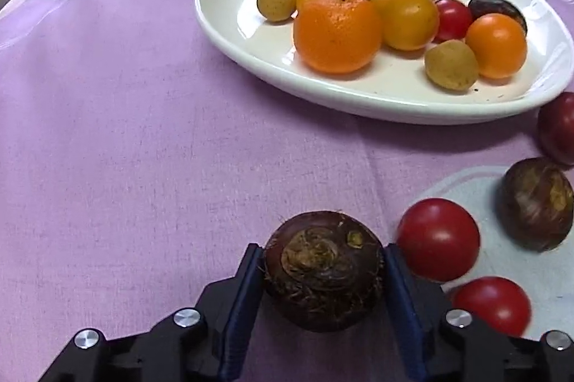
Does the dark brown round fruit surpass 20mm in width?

Yes.

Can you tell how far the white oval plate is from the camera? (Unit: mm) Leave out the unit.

128

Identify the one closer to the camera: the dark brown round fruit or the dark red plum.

dark brown round fruit

